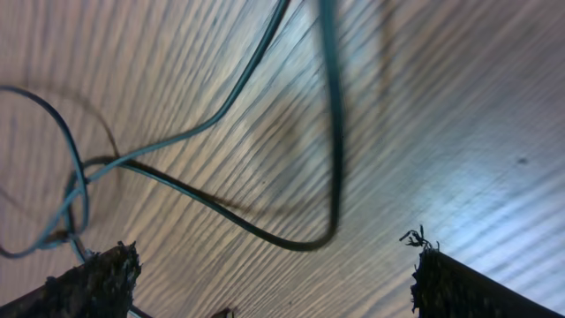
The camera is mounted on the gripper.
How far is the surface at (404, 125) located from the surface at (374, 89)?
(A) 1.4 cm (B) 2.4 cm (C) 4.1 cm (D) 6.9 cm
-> (B)
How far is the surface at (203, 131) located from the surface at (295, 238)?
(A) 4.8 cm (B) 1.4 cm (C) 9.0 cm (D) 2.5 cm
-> (C)
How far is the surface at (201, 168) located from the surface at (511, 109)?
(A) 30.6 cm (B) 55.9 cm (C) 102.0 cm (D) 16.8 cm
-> (D)
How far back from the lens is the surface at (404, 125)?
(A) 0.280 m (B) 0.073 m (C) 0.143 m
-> (C)
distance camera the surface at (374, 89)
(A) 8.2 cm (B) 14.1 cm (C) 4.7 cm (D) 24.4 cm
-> (B)
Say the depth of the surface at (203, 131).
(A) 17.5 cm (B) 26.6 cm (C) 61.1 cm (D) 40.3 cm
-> (A)
